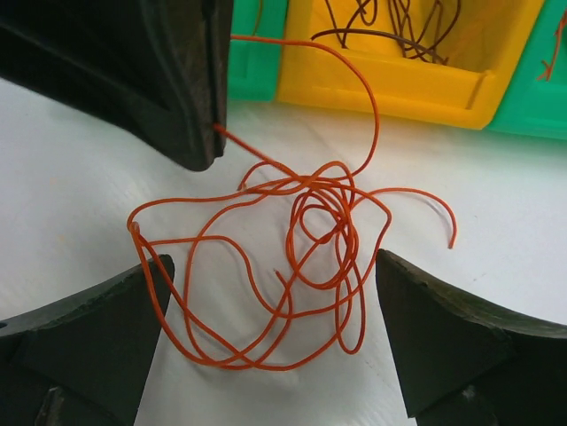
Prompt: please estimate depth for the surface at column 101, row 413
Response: approximately 0.092 m

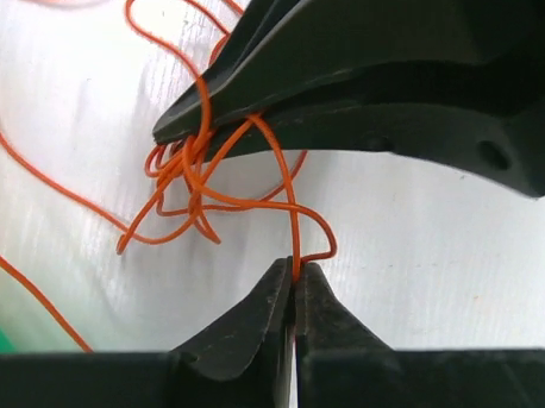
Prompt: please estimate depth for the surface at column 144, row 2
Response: approximately 0.183 m

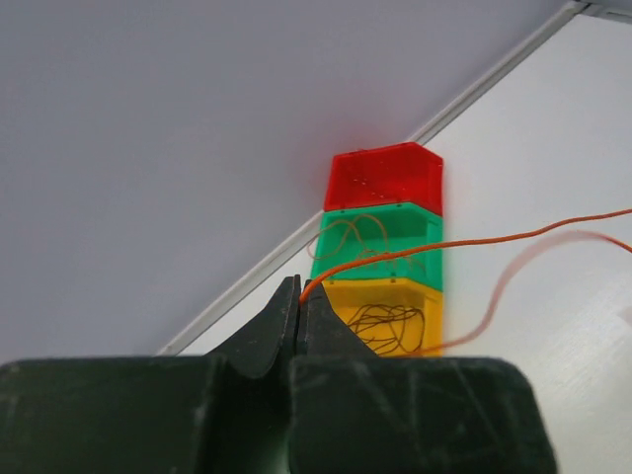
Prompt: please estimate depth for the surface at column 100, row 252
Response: approximately 0.540 m

